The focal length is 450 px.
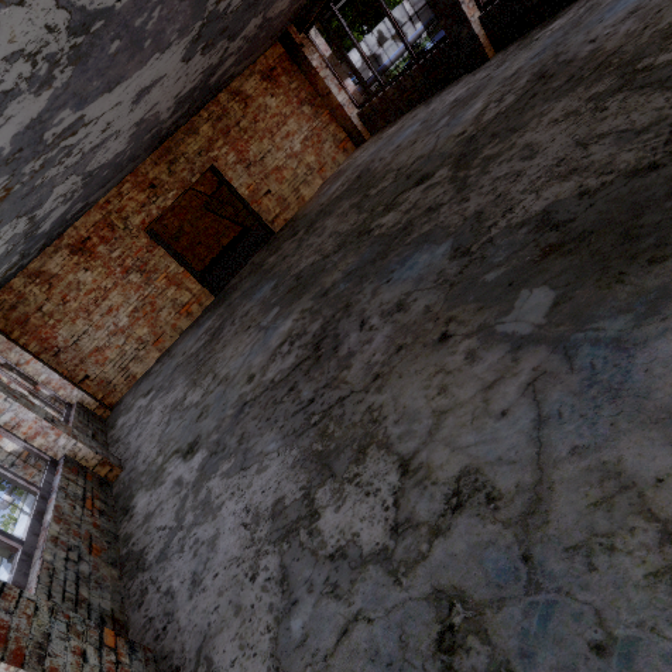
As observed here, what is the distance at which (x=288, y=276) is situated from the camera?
25.2 feet

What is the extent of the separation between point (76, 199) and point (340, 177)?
229 inches

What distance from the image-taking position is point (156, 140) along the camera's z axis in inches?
401

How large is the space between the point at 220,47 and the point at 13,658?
8.98 meters

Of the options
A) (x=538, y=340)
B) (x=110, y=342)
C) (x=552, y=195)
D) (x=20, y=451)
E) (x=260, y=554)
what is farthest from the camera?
(x=110, y=342)

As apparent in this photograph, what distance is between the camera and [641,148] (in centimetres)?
305

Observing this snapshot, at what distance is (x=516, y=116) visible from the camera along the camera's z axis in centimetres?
541

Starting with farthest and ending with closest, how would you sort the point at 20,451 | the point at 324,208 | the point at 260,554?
the point at 324,208 → the point at 20,451 → the point at 260,554

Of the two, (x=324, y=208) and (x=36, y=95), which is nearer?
(x=36, y=95)

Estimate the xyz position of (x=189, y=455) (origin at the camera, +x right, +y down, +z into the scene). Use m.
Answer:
(-1.55, 1.29, 4.80)

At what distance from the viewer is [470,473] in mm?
2035

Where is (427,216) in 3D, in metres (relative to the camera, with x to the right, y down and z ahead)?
(1.01, -1.29, 5.04)

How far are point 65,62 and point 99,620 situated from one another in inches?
182

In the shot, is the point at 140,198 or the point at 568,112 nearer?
the point at 568,112

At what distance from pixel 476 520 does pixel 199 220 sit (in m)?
20.4

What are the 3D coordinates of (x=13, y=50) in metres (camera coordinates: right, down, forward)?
(-2.34, -2.06, 3.58)

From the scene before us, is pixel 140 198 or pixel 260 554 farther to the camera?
pixel 140 198

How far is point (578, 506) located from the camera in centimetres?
158

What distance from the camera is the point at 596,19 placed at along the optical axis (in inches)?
236

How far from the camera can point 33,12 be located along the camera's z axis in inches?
135

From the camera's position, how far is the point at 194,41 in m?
6.84

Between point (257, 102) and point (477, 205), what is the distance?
9.73m

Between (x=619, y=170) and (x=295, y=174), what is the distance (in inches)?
416
